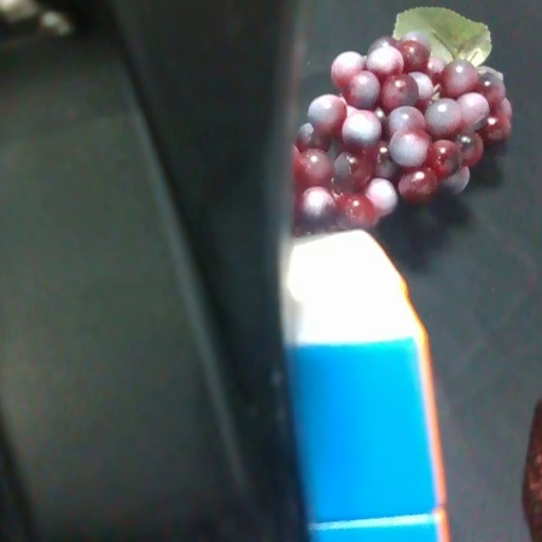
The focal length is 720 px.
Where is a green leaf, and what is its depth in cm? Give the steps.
Pixel: (447, 34)
Edges: (397, 14), (489, 52)
Apparent size = sqrt((489 - 397)^2 + (52 - 14)^2) = 100 px
True size ≈ 5.1 cm
Depth = focal length * true size / apparent size = 720 * 5.1 / 100 = 36.7 cm
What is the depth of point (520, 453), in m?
0.339
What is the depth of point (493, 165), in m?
0.391
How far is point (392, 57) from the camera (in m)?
0.353
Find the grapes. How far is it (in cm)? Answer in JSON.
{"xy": [401, 137], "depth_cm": 32.8}
